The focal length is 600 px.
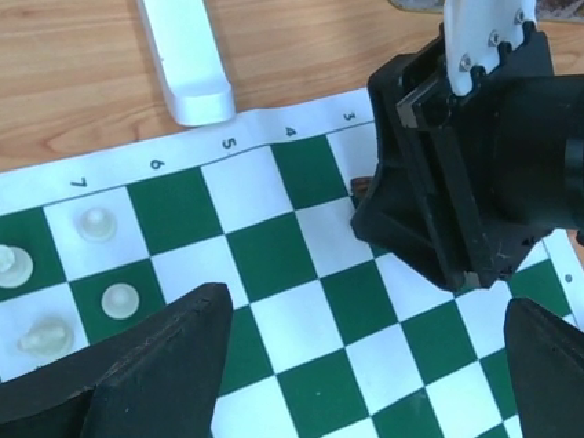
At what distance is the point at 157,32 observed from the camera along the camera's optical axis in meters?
0.303

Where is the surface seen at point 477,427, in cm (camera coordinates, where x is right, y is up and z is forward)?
(10.2, -11.5, 31.4)

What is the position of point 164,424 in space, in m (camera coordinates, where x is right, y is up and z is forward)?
(-0.022, -0.036, 0.108)

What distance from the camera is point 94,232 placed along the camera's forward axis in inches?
11.39

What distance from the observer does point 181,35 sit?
306 mm

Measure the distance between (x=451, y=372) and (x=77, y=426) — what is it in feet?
0.894

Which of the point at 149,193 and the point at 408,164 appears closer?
the point at 408,164

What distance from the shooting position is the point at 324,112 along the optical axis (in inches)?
13.22

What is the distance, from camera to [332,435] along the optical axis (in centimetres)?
29.5

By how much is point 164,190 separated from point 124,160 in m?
0.024

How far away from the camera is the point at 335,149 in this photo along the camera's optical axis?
1.089ft

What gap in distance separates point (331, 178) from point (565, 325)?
8.77 inches

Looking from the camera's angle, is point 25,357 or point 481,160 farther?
point 25,357

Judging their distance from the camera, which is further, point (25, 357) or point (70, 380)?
point (25, 357)

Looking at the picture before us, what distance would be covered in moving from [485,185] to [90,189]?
18.5 cm

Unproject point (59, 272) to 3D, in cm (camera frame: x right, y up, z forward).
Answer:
(-10.4, -2.4, 28.4)

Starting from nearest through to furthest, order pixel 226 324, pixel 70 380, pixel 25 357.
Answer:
pixel 70 380, pixel 226 324, pixel 25 357

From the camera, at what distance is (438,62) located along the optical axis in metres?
0.204

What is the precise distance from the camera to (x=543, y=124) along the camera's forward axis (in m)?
0.192

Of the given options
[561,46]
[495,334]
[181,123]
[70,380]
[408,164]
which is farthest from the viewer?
[561,46]

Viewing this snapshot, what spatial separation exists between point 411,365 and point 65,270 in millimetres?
177

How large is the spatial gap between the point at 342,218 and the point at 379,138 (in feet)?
0.315

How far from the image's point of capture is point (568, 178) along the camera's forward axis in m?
0.185
